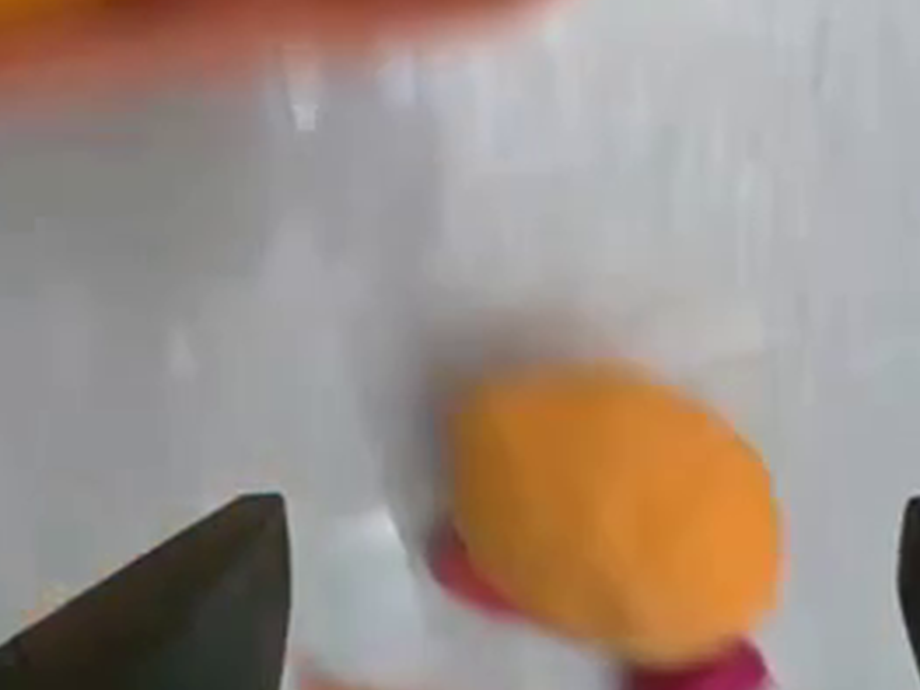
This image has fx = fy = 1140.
distance camera to the yellow lemon-like fruit @ (610, 481): 0.211 m
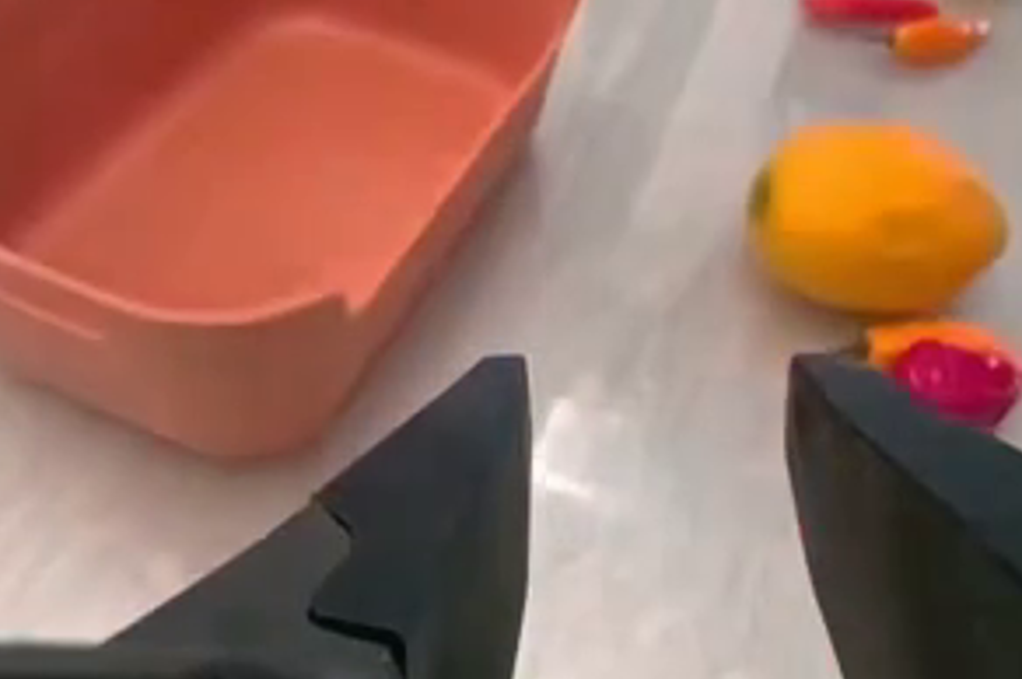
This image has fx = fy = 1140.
distance camera to the red pepper @ (838, 5): 0.457 m
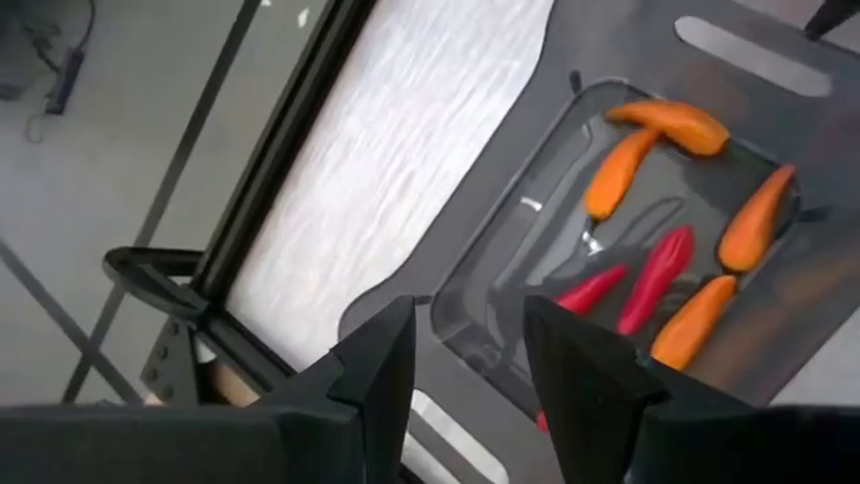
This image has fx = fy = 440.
distance camera to the orange carrot @ (747, 235): 0.197 m
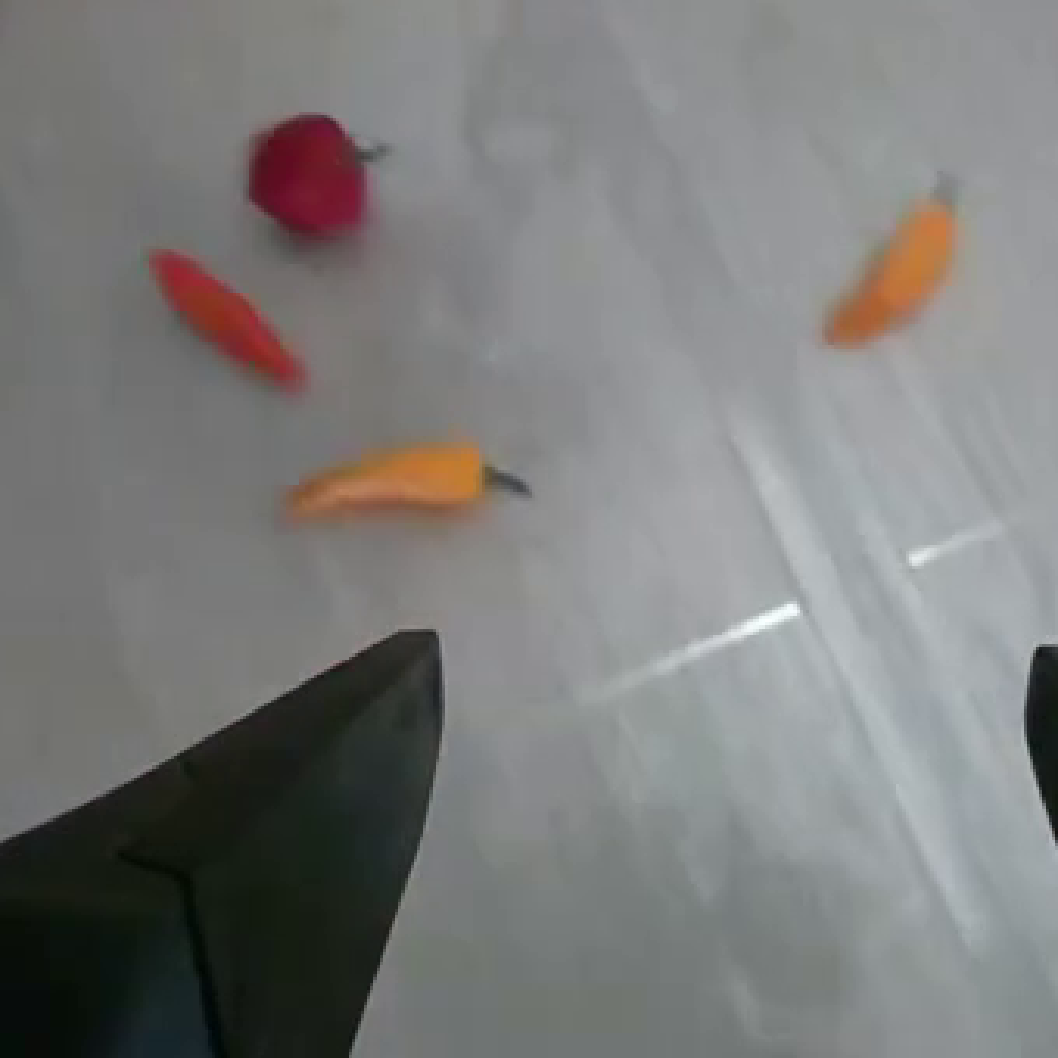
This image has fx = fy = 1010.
distance camera to the red berry @ (306, 175): 0.283 m
